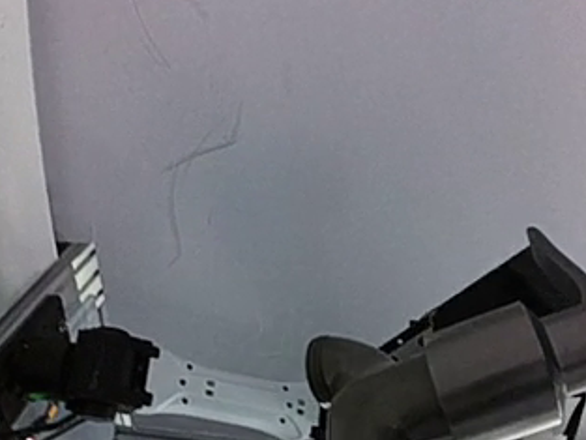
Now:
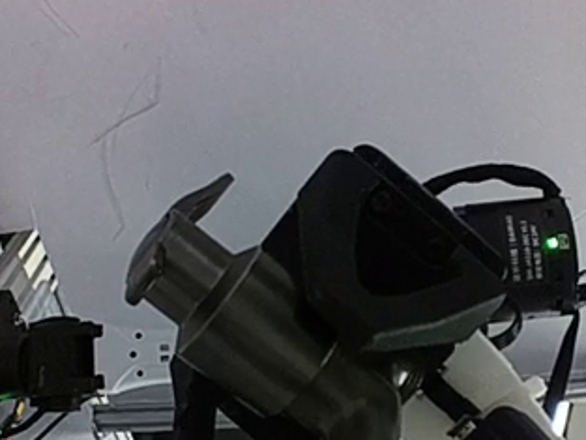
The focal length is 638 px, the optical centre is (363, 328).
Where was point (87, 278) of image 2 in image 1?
[133, 300]
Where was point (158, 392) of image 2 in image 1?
[185, 422]
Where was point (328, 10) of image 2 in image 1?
[408, 81]
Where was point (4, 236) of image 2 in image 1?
[61, 245]
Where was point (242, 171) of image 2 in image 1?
[304, 225]
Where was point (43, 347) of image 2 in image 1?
[99, 353]
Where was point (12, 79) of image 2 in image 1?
[97, 95]
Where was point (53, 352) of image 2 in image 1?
[107, 360]
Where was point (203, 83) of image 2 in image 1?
[279, 132]
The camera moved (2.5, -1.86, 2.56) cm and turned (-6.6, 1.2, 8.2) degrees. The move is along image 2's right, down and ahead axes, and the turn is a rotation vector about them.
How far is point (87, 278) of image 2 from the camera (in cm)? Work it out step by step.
In image 1: (133, 300)
Lens distortion: too large to triangulate
Depth by eye ≈ 73.6 cm
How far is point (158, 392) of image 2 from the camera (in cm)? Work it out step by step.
In image 1: (185, 422)
Lens distortion: too large to triangulate
Depth by eye ≈ 87.0 cm
